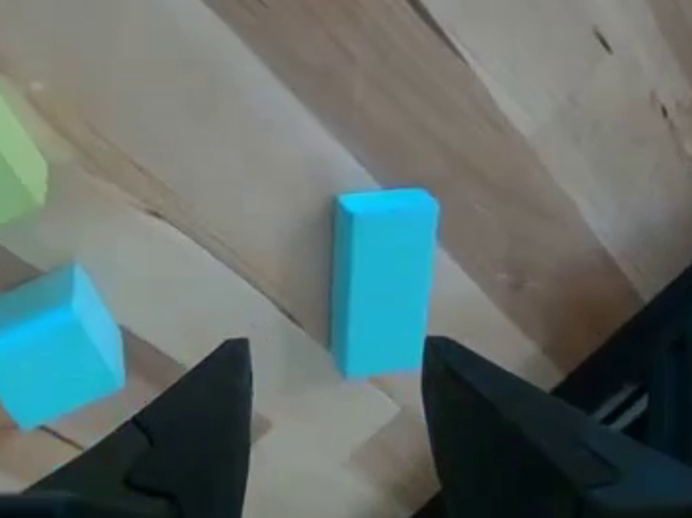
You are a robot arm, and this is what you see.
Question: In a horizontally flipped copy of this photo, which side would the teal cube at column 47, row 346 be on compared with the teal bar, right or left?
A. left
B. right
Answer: B. right

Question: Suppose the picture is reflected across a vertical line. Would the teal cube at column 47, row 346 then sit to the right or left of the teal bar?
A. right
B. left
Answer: A. right

